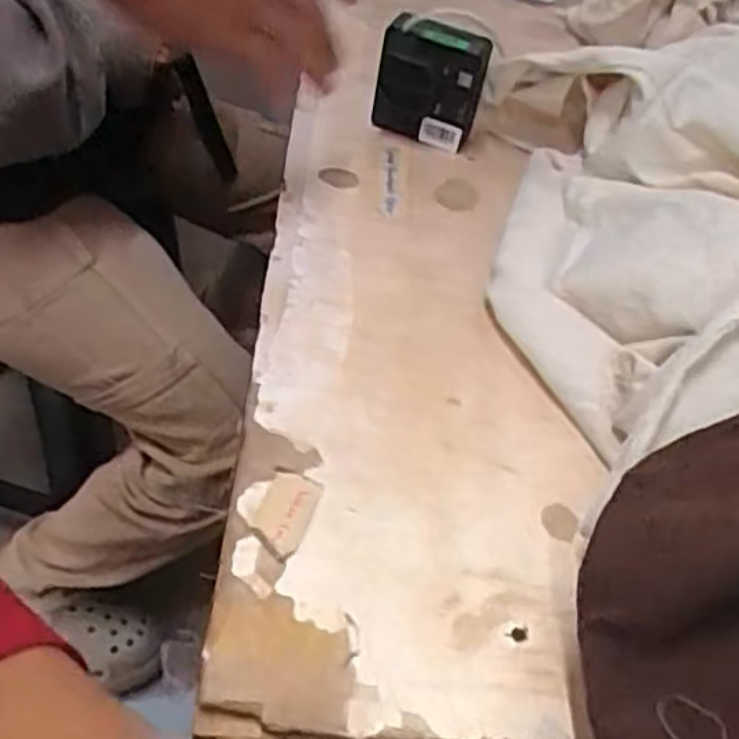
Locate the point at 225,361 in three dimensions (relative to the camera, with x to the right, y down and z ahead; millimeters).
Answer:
(-141, -8, 867)

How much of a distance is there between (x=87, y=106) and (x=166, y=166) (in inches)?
12.78

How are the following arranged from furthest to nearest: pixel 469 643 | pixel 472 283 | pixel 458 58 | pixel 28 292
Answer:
pixel 28 292 → pixel 458 58 → pixel 472 283 → pixel 469 643

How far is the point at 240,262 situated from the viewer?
1158 millimetres

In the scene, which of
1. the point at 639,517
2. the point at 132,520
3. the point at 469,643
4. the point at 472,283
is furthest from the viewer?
the point at 132,520

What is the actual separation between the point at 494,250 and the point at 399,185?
10.8 cm

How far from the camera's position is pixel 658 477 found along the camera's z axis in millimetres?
336

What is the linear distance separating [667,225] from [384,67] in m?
0.249

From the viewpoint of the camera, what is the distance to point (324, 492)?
0.408 meters

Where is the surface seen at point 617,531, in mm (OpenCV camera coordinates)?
(92, 60, 322)

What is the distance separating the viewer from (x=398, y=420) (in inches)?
17.57

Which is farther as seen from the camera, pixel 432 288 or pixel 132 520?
pixel 132 520

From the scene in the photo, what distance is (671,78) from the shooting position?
0.547 m

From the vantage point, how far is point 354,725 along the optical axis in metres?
0.327

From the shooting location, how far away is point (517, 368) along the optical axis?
486 mm

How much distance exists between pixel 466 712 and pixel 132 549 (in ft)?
2.235

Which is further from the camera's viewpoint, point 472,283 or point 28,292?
point 28,292

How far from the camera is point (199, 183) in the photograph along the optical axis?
1.093 metres

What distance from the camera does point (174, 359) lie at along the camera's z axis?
0.852 meters

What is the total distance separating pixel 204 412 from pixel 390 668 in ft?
1.774

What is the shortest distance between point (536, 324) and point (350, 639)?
220mm

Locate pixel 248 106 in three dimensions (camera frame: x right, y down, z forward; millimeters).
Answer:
(-147, -322, 1084)

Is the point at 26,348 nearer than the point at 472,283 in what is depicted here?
No
